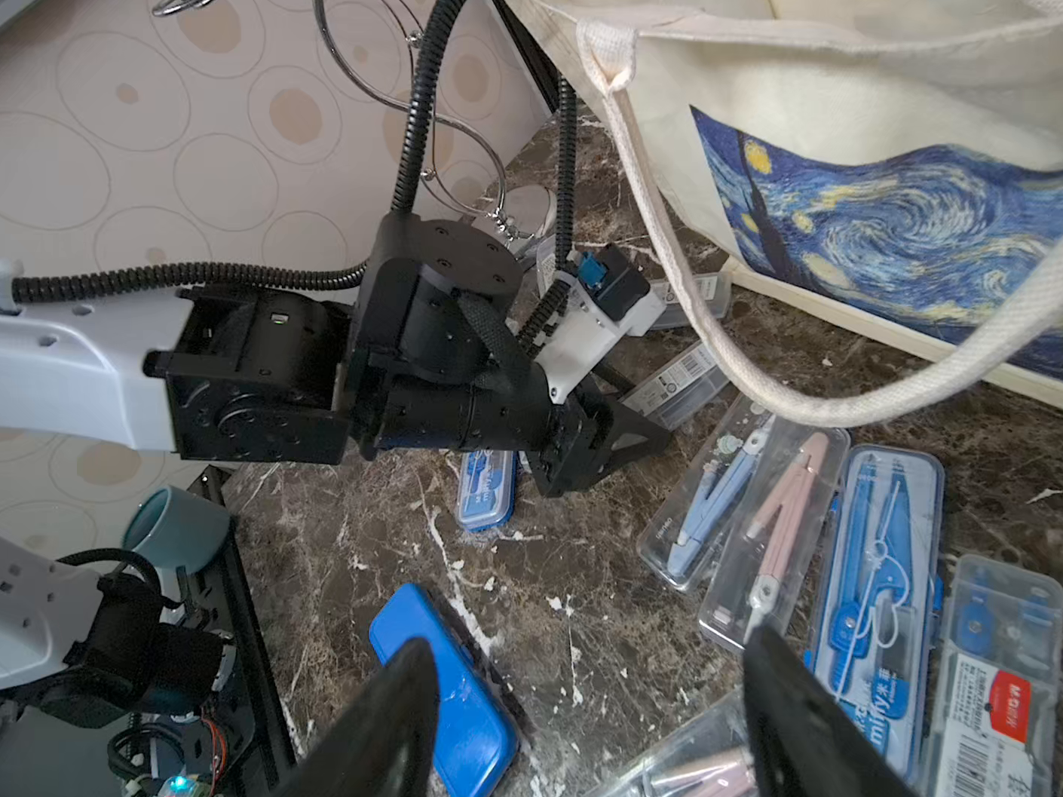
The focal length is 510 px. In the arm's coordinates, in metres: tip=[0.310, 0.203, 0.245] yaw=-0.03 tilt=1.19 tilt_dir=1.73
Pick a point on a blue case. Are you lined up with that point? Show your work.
Blue case: pixel (476, 744)
Going straight down, the gripper lands at: (784, 759)
Offset right in the picture ≈ -0.182 m
Offset up in the picture ≈ 0.011 m
Picture right, in the arm's axes = (cos(yaw), sin(yaw)) = (cos(-0.03), sin(-0.03)) = (1.000, -0.030)
Picture up, in the arm's axes = (-sin(yaw), cos(yaw)) = (0.030, 1.000)
Move = offset right × picture right + offset up × picture up = -0.182 × (1.000, -0.030) + 0.011 × (0.030, 1.000) = (-0.182, 0.016) m
New position = tip + move = (0.310, 0.203) + (-0.182, 0.016) = (0.128, 0.219) m
Length of the move = √((-0.182)² + 0.016²) = 0.183 m
Lined up (within 0.02 m)? 0.183 ≥ 0.02, so no
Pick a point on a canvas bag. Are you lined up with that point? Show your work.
Canvas bag: pixel (914, 75)
Going straight down, the gripper lands at: (784, 759)
Offset right in the picture ≈ 0.106 m
Offset up in the picture ≈ 0.142 m
Picture right, in the arm's axes = (cos(yaw), sin(yaw)) = (cos(-0.03), sin(-0.03)) = (1.000, -0.030)
Picture up, in the arm's axes = (-sin(yaw), cos(yaw)) = (0.030, 1.000)
Move = offset right × picture right + offset up × picture up = 0.106 × (1.000, -0.030) + 0.142 × (0.030, 1.000) = (0.110, 0.139) m
New position = tip + move = (0.310, 0.203) + (0.110, 0.139) = (0.420, 0.342) m
Length of the move = √(0.110² + 0.139²) = 0.177 m
Lined up (within 0.02 m)? 0.177 ≥ 0.02, so no
